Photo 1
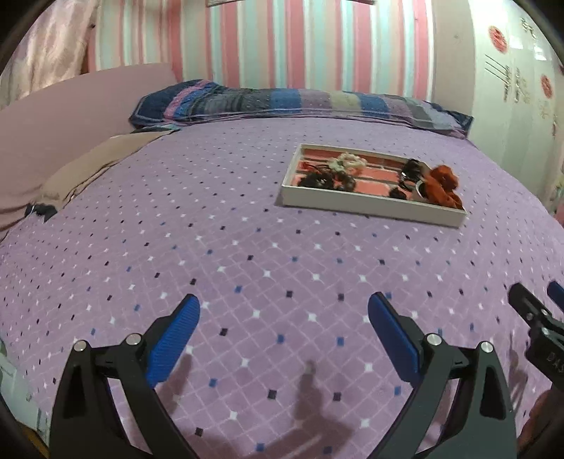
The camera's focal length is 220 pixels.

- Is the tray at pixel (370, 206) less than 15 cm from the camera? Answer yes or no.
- No
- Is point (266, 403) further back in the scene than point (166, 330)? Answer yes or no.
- Yes
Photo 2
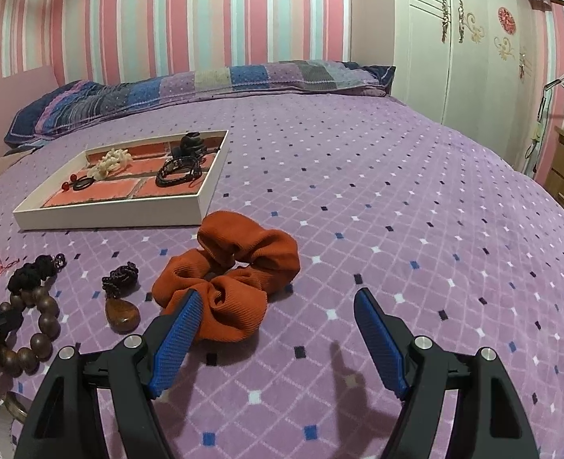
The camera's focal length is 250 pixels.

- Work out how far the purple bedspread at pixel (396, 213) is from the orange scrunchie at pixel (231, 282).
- Straight line: 19.5 cm.
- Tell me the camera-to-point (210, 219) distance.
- 15.4 cm from the camera.
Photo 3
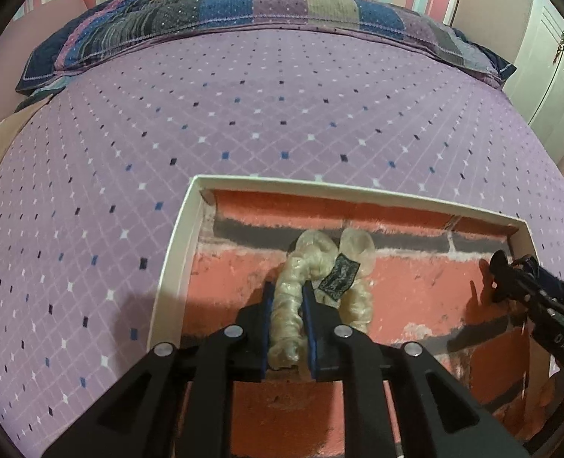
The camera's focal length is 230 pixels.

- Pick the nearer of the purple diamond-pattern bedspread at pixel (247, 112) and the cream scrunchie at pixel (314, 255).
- the cream scrunchie
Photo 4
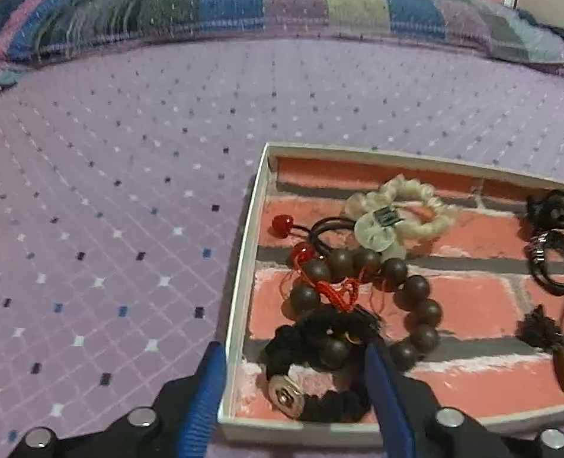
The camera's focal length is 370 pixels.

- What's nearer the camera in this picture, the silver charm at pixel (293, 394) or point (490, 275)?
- The silver charm at pixel (293, 394) is nearer.
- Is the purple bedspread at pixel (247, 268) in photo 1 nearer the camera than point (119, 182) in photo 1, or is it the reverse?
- The purple bedspread at pixel (247, 268) in photo 1 is in front.
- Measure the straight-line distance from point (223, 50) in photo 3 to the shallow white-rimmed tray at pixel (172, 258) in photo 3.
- My estimate is 45.3 cm.
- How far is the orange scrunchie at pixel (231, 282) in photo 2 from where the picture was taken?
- That's 13.1 cm.
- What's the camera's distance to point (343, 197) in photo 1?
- About 31.0 cm from the camera.
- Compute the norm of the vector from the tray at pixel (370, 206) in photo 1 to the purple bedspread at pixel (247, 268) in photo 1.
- Around 20.3 cm, point to point.
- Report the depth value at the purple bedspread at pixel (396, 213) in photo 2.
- About 24.7 cm.
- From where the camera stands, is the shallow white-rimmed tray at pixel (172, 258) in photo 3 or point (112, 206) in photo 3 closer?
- It's the shallow white-rimmed tray at pixel (172, 258) in photo 3.
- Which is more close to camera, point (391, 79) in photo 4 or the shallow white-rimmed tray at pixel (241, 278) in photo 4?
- The shallow white-rimmed tray at pixel (241, 278) in photo 4 is closest.
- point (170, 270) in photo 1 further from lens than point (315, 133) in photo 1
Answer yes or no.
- No
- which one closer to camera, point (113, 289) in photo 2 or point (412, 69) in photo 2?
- Point (113, 289) in photo 2 is closest.
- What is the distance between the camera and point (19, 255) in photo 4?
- 25.3 cm.
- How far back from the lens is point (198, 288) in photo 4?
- I'd estimate 23.3 cm.
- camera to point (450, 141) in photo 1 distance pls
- Its depth is about 81.9 cm.
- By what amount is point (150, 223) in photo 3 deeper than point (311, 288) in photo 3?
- About 5.0 cm.
